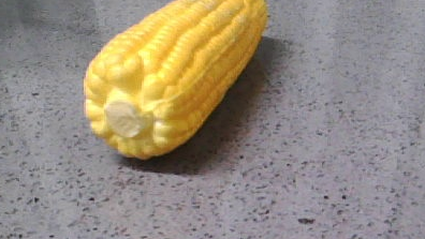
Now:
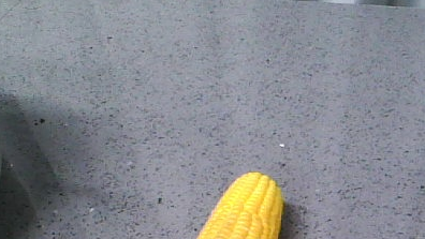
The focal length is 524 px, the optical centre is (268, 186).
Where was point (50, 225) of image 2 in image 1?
[8, 39]
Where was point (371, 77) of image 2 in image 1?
out of view
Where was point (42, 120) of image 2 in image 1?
out of view
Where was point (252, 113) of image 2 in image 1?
out of view
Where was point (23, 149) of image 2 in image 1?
out of view
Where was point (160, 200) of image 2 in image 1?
hidden
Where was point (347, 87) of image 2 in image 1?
out of view
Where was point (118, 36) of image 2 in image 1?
out of view
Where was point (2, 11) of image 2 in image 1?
out of view
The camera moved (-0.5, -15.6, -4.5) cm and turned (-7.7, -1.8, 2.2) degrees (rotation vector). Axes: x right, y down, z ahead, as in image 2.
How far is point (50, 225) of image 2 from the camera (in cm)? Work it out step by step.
Match in image 1: (8, 39)
Lens distortion: small
Corrected for the turn = (8, 39) rotated by (7.7, 1.8, -2.2) degrees = (10, -27)
Disparity in y = -27 - 225 = -252 px
Pixels from centre = -27 - 186 = -213 px
Depth = (focal length * move down - pixels from centre * move ahead) / disparity = (524 * (-15.6) - (-213) * (-4.5)) / (-252) = (-8174.4 - 958.5) / (-252) = -9132.9 / (-252) = 36.2 cm
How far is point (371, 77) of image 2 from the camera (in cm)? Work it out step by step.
Match in image 1: out of view, so can't triangulate
Depth ≈ 48.9 cm
